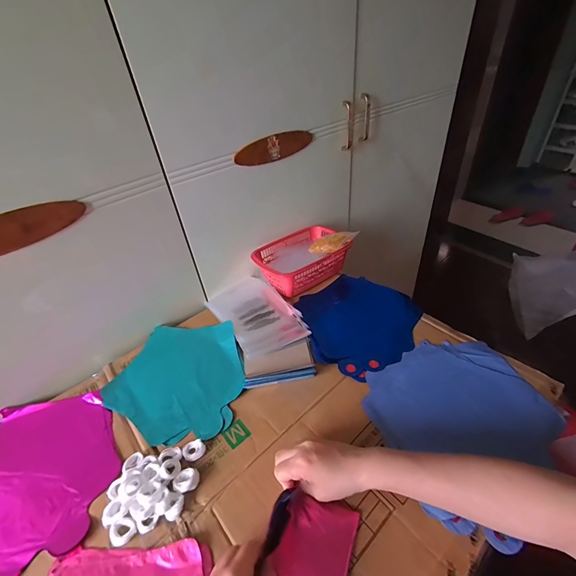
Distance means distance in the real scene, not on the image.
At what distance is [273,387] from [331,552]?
0.737 ft

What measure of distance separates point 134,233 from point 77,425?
1.191 feet

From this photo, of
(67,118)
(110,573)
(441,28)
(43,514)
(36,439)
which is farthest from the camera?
(441,28)

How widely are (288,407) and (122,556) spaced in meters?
0.26

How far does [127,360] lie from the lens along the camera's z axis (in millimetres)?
603

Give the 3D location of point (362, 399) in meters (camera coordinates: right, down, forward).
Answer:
(0.117, 0.173, 0.489)

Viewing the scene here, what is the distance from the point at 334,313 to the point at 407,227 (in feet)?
2.39

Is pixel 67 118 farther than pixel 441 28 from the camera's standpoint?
No

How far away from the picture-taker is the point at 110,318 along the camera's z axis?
0.64 m

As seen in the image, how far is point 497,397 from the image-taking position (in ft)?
1.61

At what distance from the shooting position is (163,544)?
1.218 feet

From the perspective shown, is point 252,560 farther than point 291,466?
No

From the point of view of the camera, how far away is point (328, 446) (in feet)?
1.26

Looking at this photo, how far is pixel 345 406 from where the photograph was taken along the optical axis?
483 mm

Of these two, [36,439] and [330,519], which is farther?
[36,439]

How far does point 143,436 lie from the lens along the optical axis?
0.48 m

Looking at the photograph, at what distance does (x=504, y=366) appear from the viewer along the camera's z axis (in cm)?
52.9

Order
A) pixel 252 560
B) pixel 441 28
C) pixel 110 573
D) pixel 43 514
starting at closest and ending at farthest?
pixel 252 560
pixel 110 573
pixel 43 514
pixel 441 28

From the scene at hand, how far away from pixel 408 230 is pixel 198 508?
3.856 feet

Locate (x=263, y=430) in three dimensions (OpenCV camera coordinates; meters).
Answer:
(-0.036, 0.212, 0.469)

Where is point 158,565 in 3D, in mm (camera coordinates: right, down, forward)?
(-143, 309, 354)

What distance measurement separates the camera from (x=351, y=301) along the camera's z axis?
2.348 feet

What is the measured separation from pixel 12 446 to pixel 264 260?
0.55 meters
